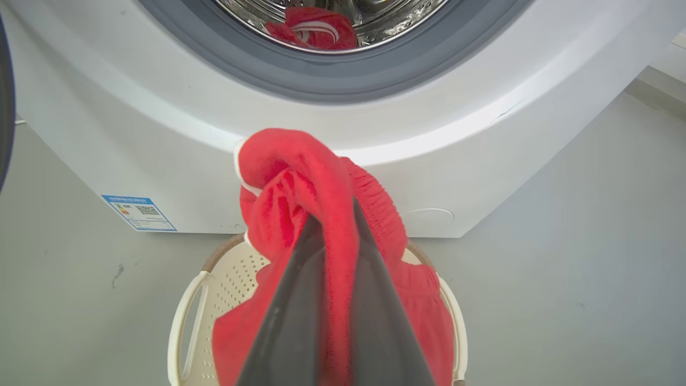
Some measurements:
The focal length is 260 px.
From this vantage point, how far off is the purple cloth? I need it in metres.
I'd need a view that shows the purple cloth, and this one doesn't.
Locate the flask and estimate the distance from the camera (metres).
I'd need a view that shows the flask, and this one doesn't.
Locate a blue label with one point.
(x=139, y=212)
